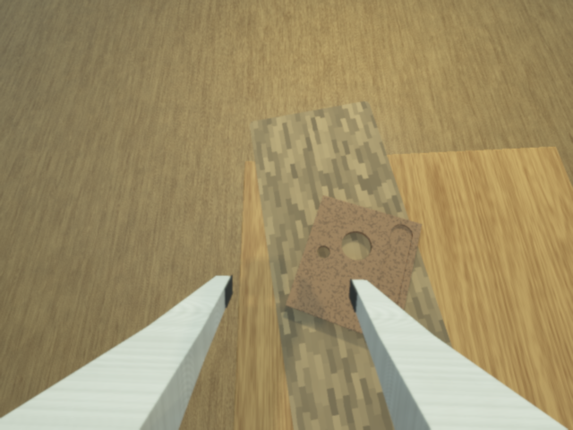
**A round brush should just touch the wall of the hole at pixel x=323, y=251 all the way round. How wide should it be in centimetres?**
2

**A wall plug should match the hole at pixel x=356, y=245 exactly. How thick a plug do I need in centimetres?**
5

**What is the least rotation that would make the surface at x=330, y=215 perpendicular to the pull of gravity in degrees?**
0

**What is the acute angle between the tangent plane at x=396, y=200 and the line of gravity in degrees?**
90

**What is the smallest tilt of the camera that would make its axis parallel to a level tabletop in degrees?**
69

